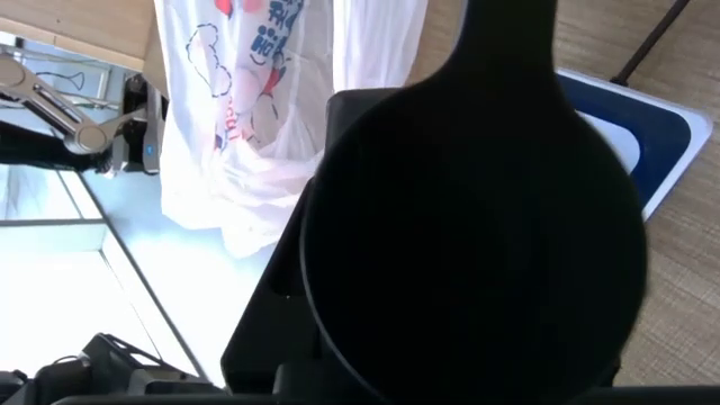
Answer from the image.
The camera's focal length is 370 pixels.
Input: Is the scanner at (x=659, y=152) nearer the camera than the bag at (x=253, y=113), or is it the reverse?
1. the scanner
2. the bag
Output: 1
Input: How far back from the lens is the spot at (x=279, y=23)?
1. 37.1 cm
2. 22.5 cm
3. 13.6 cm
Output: 1
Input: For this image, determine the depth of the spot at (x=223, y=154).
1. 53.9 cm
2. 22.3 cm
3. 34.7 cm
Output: 3
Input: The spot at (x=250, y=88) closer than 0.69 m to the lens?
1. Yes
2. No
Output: 1
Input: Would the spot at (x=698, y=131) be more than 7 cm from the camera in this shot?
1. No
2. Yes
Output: 2
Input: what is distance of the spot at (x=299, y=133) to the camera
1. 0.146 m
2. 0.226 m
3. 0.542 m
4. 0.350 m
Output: 4
